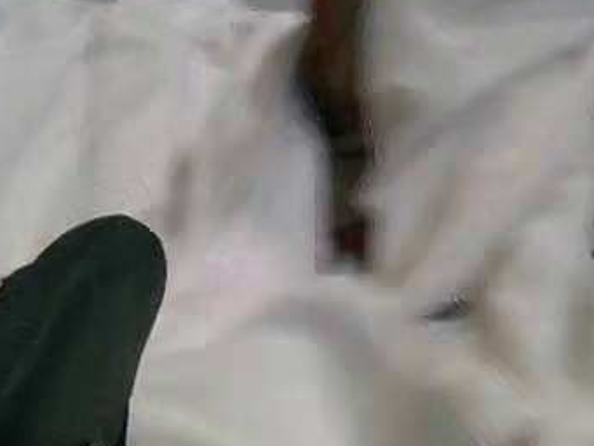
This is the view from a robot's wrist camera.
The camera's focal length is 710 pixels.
- the white garment near [335, 361] z distance from camera: 156 millimeters
- camera-nearest of pixel [189, 398] and pixel [357, 215]: Pixel [189, 398]
- pixel [481, 333] depth value: 200 millimeters
- distance from camera to pixel [530, 323]: 196 millimeters
- pixel [253, 262] camera range: 234 millimeters
